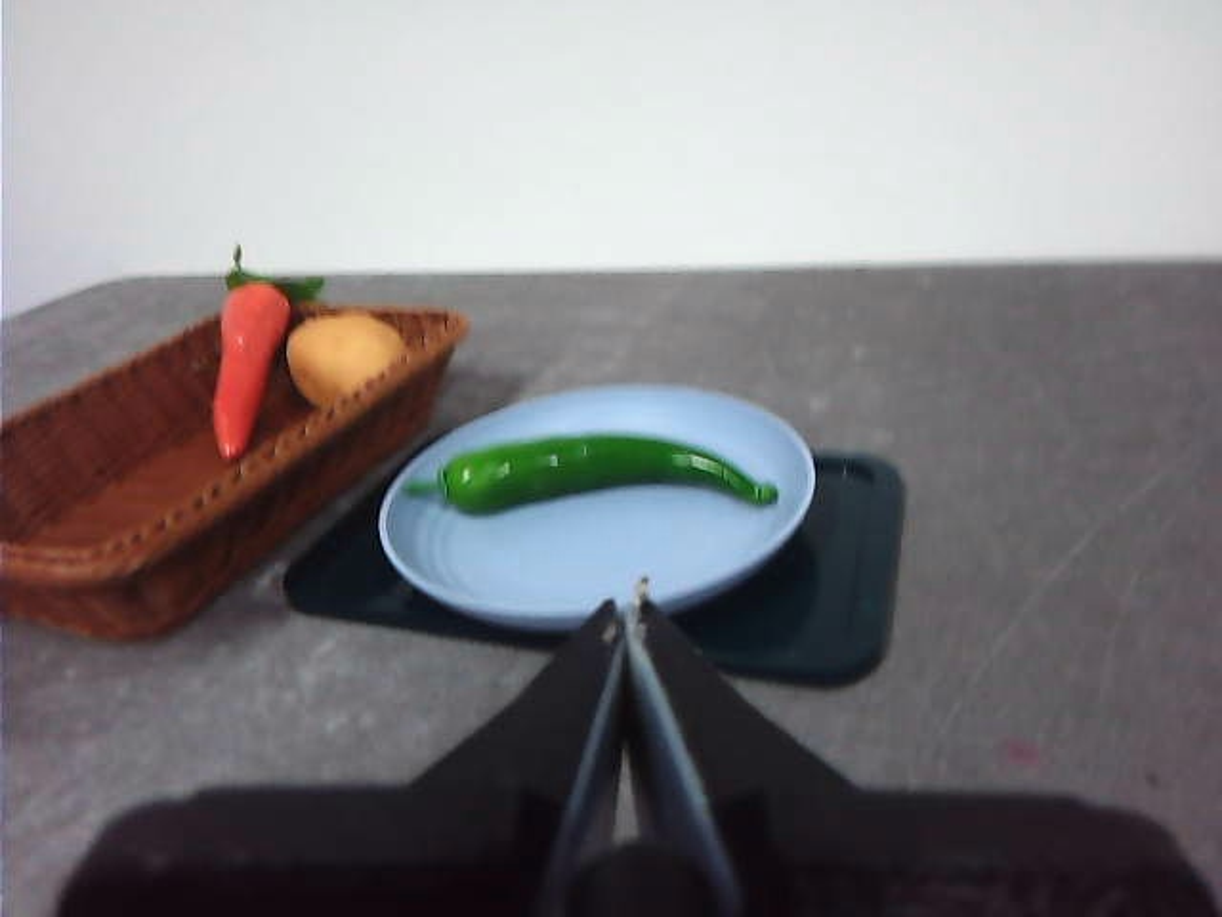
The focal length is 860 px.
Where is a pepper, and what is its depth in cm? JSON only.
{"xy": [493, 478], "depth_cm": 41.6}
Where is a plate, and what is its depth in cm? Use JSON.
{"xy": [537, 564], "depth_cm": 38.9}
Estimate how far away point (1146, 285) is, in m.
0.615
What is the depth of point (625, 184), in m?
0.764
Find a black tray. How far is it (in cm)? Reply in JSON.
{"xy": [808, 619], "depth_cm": 33.9}
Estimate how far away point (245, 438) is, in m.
0.501
